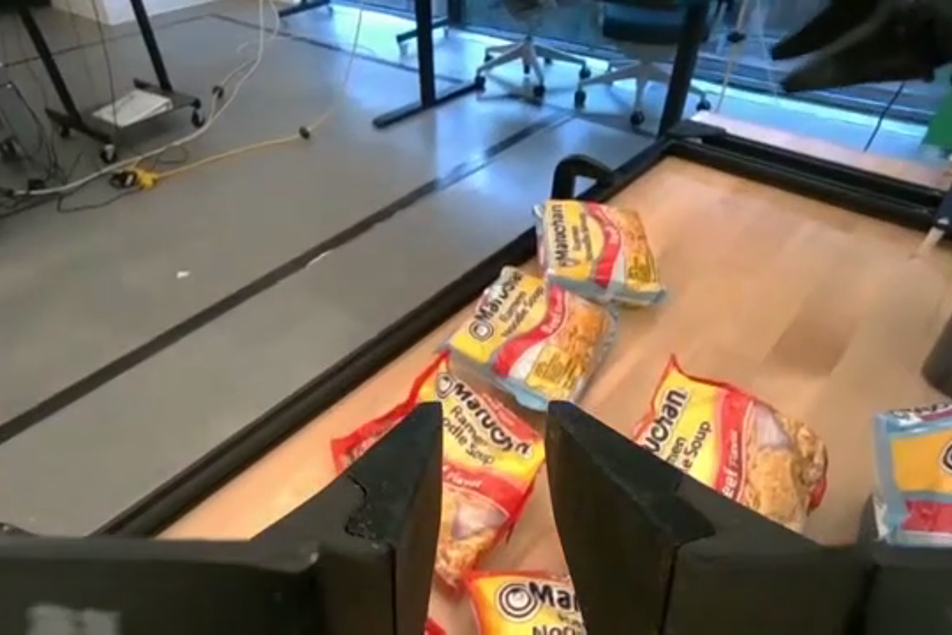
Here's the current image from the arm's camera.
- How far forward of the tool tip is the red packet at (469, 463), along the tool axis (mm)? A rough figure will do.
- Roughly 220 millimeters.
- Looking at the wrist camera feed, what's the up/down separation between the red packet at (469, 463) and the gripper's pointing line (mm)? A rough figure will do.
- It's 156 millimeters down.
